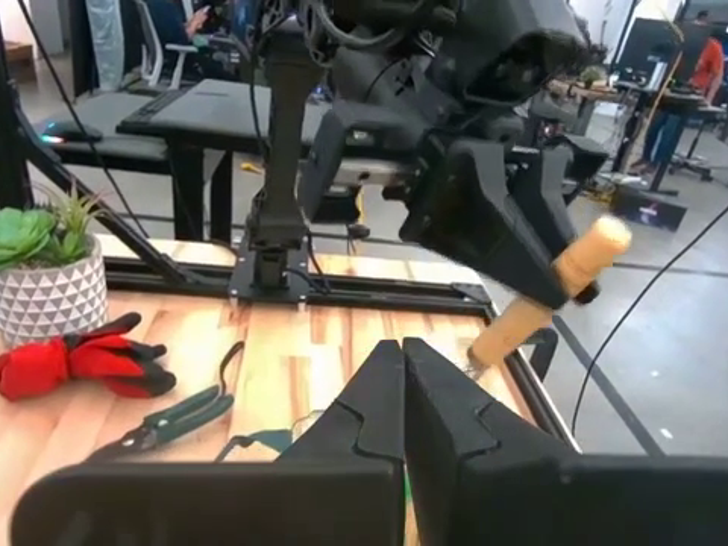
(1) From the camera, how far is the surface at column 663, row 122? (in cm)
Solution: Estimated at 423.8 cm.
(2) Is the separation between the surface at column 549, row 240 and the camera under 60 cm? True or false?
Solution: True.
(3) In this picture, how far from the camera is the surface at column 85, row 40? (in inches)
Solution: Roughly 170.2 in from the viewpoint.
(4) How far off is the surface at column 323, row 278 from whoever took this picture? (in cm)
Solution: It's roughly 84.4 cm from the lens.
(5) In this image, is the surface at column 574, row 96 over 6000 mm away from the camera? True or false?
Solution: False.
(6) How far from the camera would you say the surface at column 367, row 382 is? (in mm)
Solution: 80 mm.
